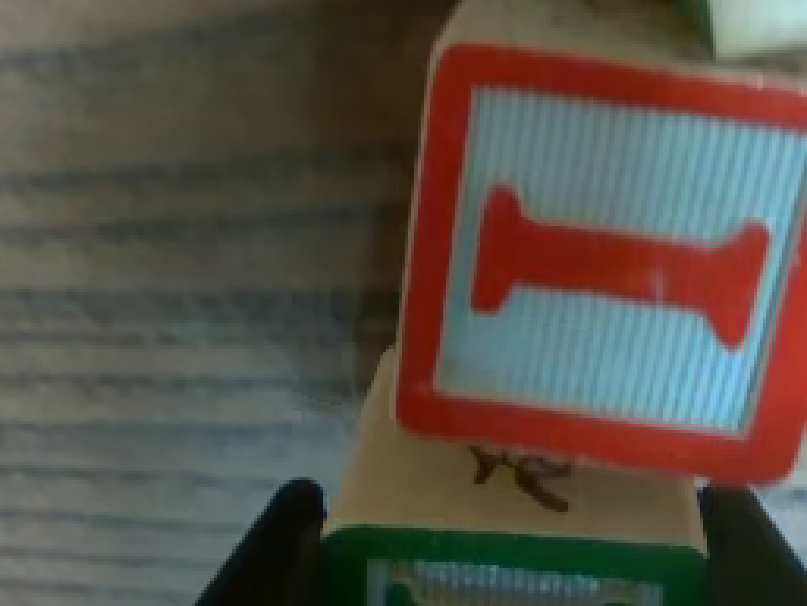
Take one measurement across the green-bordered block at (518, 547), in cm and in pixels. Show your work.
Physical size ≈ 2.8 cm
Edges: (324, 547), (704, 547)
Apparent size = 704 - 324 = 380 px
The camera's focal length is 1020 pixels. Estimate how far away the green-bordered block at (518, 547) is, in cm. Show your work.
Depth = focal length · physical size / apparent size = 1020 · 2.8 / 380 = 7.5 cm
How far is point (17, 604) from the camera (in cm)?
12.0
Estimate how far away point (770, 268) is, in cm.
6.8
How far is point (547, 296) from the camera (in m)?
0.069
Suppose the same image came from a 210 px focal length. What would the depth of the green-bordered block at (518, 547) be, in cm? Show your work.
Depth = focal length · physical size / apparent size = 210 · 2.8 / 380 = 1.5 cm
